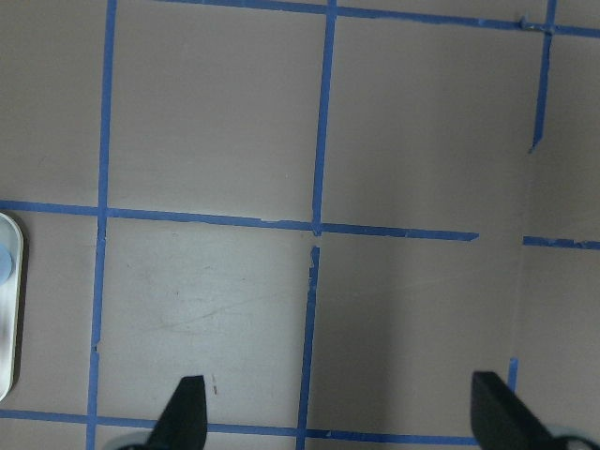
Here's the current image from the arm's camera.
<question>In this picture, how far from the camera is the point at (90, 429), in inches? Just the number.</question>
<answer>19.6</answer>
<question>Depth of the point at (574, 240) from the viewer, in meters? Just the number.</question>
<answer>0.499</answer>
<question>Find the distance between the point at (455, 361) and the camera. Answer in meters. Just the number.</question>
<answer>0.503</answer>
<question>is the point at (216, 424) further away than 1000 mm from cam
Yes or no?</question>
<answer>no</answer>
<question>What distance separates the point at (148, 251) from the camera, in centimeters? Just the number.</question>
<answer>48.9</answer>
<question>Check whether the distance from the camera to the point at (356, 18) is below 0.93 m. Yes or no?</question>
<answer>yes</answer>
